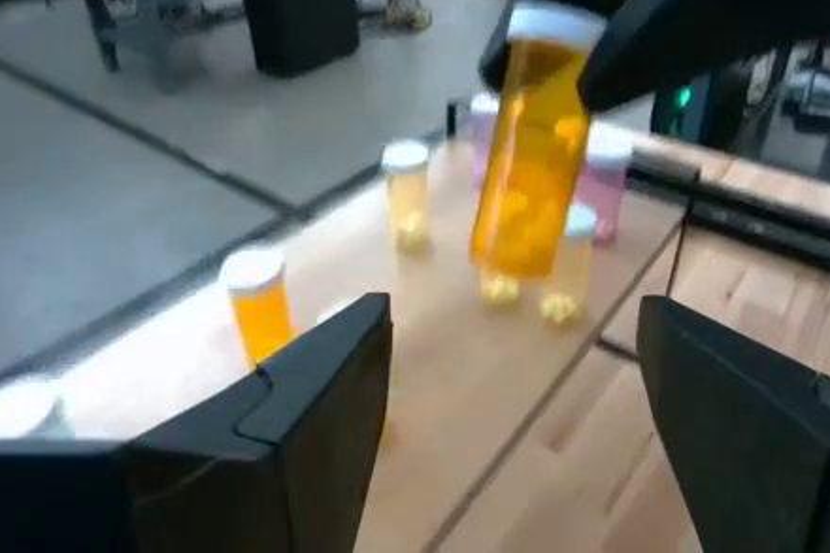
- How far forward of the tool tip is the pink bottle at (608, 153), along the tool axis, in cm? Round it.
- Roughly 25 centimetres.
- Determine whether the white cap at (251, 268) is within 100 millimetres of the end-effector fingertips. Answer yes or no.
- No.
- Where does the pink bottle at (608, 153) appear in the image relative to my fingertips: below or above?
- In the image, the pink bottle at (608, 153) is above the fingertips.
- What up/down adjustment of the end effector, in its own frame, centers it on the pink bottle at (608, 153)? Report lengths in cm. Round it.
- The gripper should go 3 centimetres down.
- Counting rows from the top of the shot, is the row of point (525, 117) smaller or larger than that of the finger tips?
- The row number is smaller for point (525, 117).
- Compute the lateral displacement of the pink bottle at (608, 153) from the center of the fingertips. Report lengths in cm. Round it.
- Something like 7 centimetres to the right.
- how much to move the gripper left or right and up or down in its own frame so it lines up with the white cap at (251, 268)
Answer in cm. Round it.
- Shift 10 centimetres to the left and 5 centimetres down.
